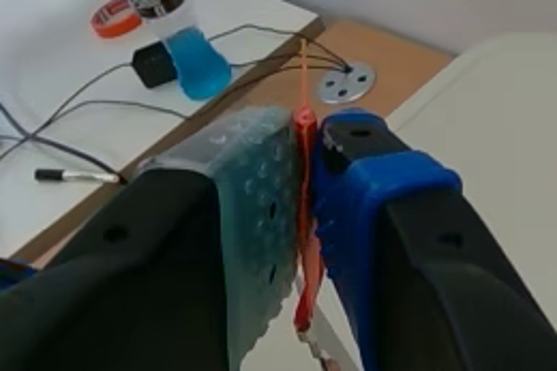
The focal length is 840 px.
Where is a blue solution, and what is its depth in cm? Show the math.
Location: (202, 71)
Edges: (182, 30), (215, 95)
Span in pixels = √((215 − 182)² + (95 − 30)²) = 73 px
True span ≈ 9.3 cm
Distance from the camera = focal length × true span ÷ span in pixels = 840 × 9.3 ÷ 73 = 107.0 cm
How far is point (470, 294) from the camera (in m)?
0.08
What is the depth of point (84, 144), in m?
1.09
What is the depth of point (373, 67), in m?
1.04
